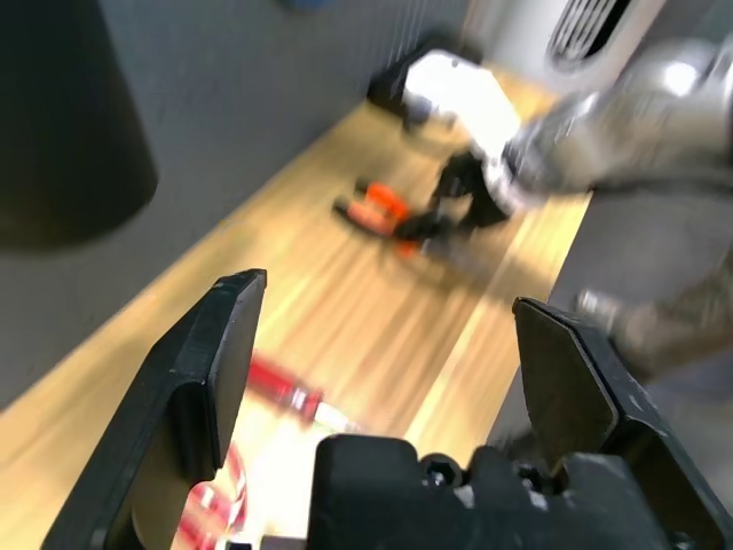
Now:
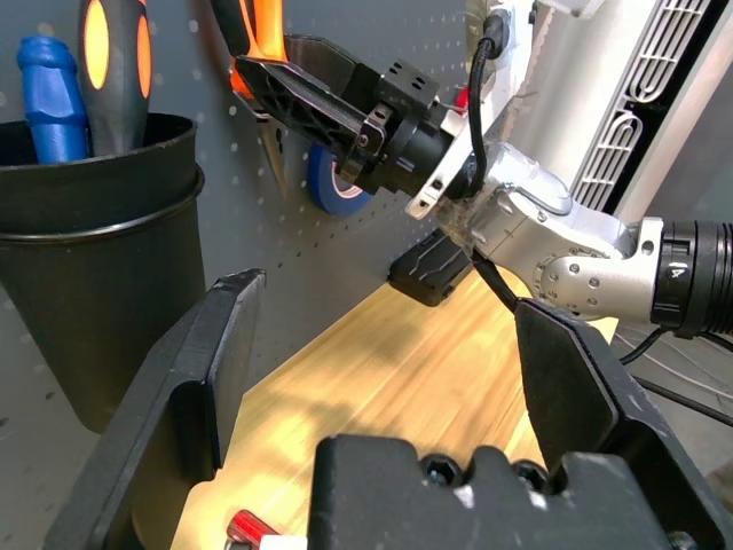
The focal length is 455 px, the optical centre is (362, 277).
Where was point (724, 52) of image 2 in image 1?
out of view
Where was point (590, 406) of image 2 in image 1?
on the gripper
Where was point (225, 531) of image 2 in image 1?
hidden
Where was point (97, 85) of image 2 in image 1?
out of view
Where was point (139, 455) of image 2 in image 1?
on the gripper
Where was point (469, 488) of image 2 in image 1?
on the gripper
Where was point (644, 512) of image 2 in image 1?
on the gripper
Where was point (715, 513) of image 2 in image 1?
on the gripper
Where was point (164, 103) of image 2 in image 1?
out of view
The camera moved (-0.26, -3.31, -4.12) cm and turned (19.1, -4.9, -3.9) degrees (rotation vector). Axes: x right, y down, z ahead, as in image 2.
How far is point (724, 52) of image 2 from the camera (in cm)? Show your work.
In image 1: out of view, so can't triangulate
Depth ≈ 72.5 cm
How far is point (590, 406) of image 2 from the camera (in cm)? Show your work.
In image 1: it moves with the camera, so can't triangulate
Depth ≈ 8.6 cm
